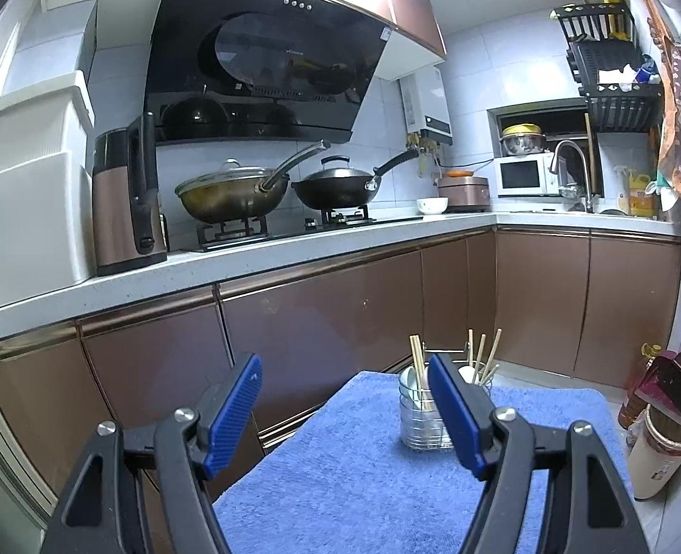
**Question:** Could you estimate how far the spot at pixel (x=531, y=191) is from the camera? (Unit: m) Reply in plain English.
**Answer:** The range from the camera to the spot at pixel (x=531, y=191) is 1.399 m.

**Question:** Measured from the camera, is the utensil holder @ (x=418, y=417) farther than the spot at pixel (x=383, y=241)? Answer yes or no.
**Answer:** no

**Question:** What's the distance to the spot at pixel (x=372, y=44) from the camera position? (Unit: m) Reply in plain English.
**Answer:** Measured from the camera, the spot at pixel (x=372, y=44) is 0.895 m away.

